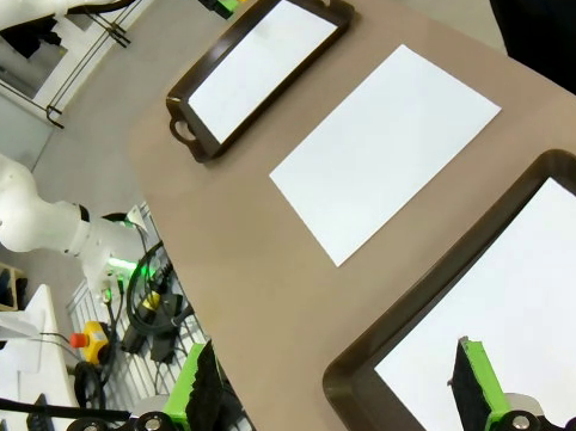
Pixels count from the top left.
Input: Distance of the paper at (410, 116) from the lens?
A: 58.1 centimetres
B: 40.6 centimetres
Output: A
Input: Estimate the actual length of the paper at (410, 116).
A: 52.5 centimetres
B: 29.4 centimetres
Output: B
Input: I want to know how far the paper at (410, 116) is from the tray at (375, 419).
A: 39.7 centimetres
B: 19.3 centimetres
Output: A
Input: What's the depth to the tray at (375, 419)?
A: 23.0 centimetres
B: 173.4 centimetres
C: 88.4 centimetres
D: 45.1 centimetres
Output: D
